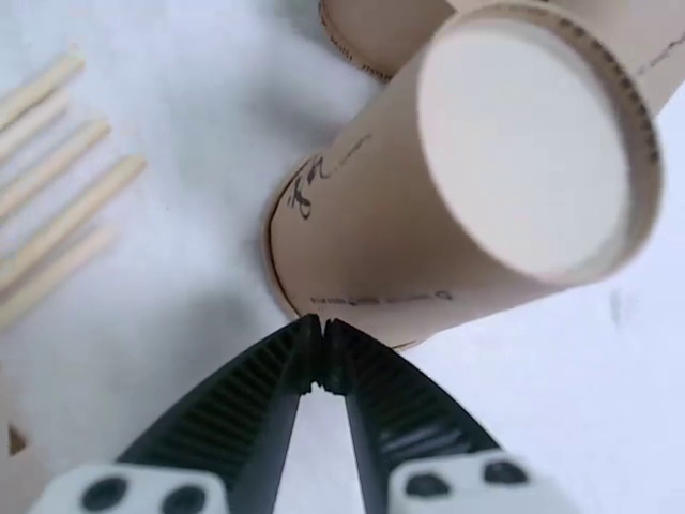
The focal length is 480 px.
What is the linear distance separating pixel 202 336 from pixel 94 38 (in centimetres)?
10.4

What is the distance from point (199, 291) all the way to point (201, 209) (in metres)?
0.03

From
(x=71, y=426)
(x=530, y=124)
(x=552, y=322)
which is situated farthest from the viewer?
(x=552, y=322)

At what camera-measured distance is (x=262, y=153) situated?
6.55 inches

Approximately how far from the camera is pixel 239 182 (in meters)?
0.16

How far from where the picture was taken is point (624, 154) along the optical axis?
0.07 metres

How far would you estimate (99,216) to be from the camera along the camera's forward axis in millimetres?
146

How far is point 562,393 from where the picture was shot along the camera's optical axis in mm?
180

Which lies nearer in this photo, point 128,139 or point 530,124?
point 530,124

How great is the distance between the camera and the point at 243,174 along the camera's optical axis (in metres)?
0.16

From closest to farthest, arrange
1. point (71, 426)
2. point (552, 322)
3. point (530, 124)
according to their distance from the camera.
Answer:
1. point (530, 124)
2. point (71, 426)
3. point (552, 322)

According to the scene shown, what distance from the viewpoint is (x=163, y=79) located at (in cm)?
16.2

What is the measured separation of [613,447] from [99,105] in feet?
0.71

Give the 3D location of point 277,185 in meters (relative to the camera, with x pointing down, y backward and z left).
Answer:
(-0.025, -0.165, 0.026)

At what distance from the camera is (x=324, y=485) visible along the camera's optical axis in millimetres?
148

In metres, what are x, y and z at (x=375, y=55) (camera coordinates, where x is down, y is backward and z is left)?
(-0.069, -0.166, -0.007)

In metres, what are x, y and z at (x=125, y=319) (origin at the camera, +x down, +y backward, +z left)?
(0.018, -0.142, 0.067)

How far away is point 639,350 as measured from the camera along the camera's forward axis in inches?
7.69

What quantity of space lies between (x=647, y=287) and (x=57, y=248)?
0.719ft

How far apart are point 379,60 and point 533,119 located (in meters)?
0.11

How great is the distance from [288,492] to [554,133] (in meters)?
0.12

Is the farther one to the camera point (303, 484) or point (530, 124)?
point (303, 484)

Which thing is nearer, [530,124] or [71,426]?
[530,124]
